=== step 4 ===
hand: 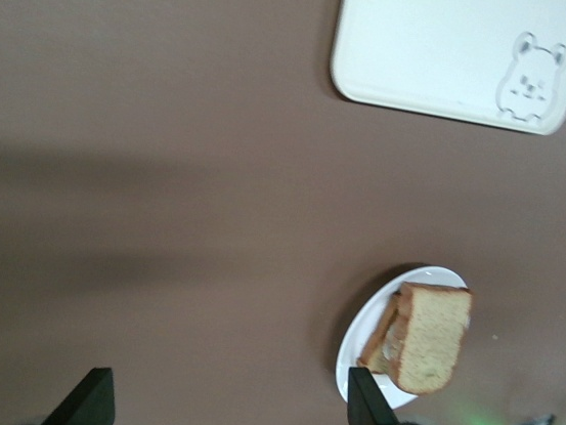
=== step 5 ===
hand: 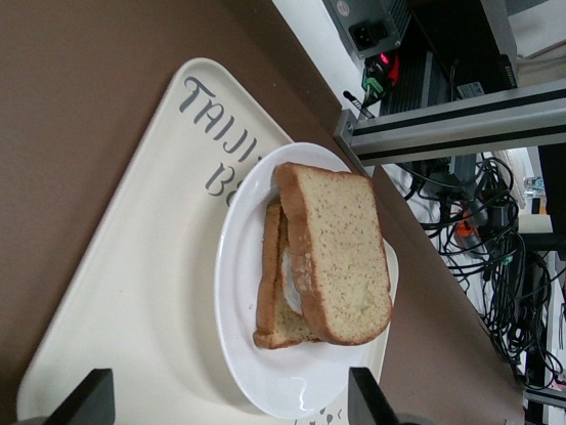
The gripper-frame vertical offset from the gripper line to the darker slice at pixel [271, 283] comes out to 0.2 cm up.
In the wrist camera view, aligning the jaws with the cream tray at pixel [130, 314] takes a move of 6.8 cm left and 0.0 cm up.
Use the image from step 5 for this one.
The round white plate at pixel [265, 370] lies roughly 18.3 cm from the fingertips.
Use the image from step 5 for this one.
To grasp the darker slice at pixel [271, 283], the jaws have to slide right.
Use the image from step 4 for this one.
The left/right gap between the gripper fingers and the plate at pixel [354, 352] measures 13.9 cm right.
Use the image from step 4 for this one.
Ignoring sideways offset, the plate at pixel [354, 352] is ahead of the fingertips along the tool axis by 35.1 cm.
